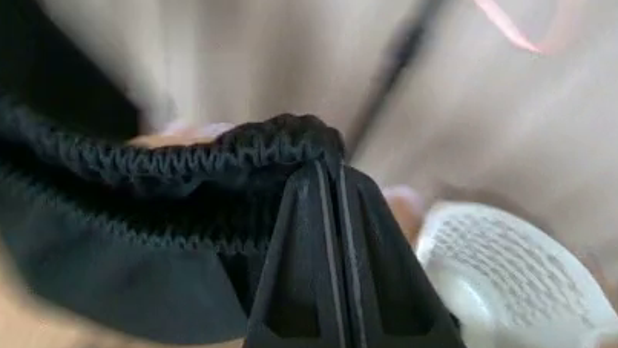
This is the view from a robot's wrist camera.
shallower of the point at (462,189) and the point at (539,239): the point at (539,239)
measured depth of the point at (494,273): 1.20 m
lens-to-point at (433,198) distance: 1.33 m
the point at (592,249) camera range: 1.35 m
